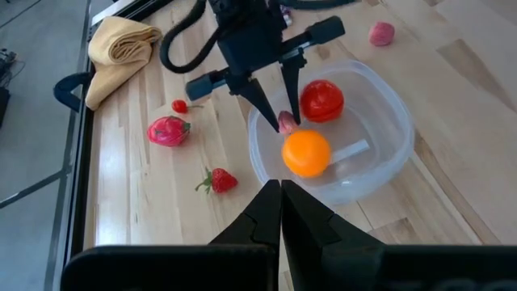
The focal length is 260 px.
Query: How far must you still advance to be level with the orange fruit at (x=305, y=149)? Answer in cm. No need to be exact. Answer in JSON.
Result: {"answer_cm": 17}
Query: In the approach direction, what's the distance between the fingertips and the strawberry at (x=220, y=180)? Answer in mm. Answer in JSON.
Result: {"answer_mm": 210}
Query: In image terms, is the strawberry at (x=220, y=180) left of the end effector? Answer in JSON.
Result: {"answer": true}
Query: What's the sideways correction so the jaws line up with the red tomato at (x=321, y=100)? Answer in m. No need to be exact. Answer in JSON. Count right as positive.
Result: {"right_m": 0.06}
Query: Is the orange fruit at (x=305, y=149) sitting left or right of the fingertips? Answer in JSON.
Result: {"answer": "right"}
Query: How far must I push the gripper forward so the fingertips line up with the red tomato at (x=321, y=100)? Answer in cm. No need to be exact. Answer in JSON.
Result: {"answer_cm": 21}
